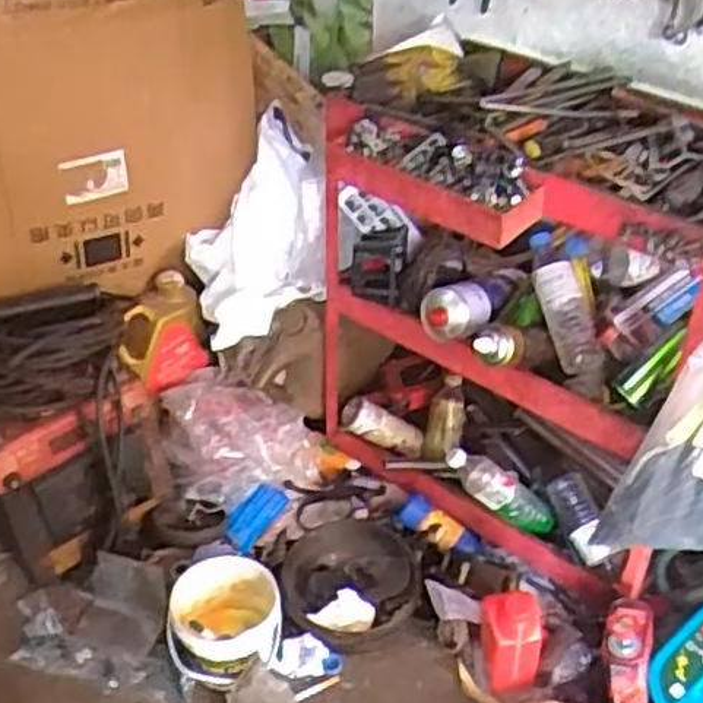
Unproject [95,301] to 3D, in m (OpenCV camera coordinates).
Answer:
(-0.425, -0.082, 1.579)

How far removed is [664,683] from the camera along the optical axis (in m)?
1.36

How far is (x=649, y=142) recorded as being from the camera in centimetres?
132.3

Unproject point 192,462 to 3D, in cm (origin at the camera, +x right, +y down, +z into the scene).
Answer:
(-28.6, 20.0, 169.5)

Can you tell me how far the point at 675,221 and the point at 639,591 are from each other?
0.62m

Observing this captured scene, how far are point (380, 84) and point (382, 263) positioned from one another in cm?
32.0

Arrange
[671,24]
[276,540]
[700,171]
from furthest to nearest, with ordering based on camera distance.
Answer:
[276,540] > [671,24] > [700,171]

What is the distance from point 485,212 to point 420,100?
0.26 meters

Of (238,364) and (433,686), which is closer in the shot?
(433,686)

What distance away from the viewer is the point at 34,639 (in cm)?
151.5

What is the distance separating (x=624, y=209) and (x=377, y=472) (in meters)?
0.71

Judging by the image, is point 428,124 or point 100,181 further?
point 100,181

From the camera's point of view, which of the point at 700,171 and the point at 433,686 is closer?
the point at 700,171

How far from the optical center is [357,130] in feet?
4.23

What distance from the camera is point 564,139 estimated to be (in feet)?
4.37

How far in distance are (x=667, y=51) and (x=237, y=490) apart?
1.02 metres

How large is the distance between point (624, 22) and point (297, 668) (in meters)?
1.11

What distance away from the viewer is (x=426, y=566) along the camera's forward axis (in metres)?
1.61

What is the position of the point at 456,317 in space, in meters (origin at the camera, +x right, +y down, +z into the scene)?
(0.156, -0.050, 1.392)

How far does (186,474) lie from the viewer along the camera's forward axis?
67.11 inches

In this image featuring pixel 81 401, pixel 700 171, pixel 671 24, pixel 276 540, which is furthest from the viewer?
pixel 276 540

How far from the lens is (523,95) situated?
1423 millimetres

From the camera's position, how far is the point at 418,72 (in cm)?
140.2
